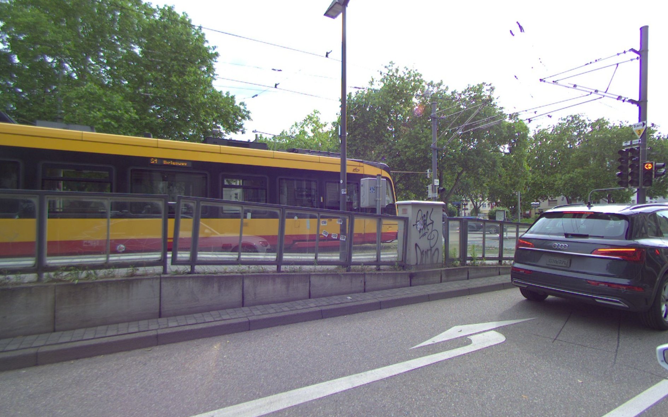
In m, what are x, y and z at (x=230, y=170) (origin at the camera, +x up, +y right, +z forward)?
(1.10, -3.10, 10.48)

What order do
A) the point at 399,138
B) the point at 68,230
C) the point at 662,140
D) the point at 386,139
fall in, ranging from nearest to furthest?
the point at 68,230, the point at 399,138, the point at 386,139, the point at 662,140

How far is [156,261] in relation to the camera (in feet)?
14.0

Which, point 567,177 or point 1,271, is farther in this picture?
point 567,177

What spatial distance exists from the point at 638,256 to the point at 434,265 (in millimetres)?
3045

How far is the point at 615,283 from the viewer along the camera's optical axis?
436 cm

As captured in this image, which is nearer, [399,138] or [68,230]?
[68,230]

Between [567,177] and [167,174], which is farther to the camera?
[567,177]

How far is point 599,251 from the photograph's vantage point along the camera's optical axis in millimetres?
4512

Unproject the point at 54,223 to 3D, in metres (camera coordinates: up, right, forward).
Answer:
(-0.35, -6.66, 8.34)

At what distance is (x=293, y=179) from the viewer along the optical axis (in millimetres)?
13835

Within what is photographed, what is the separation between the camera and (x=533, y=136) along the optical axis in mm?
75794

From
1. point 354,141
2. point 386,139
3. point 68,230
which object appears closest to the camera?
point 68,230

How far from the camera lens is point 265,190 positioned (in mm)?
10950

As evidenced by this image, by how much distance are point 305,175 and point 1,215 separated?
768cm

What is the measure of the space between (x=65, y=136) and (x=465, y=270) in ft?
32.0

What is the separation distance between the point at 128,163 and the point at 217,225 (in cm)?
273

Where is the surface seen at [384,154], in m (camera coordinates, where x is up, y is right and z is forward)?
(6.82, 6.52, 45.25)

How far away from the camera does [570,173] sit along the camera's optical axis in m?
64.9

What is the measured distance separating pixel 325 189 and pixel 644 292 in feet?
37.6

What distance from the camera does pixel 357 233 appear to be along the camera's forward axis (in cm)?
1276

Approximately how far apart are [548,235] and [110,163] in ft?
32.0

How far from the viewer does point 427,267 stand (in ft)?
21.3
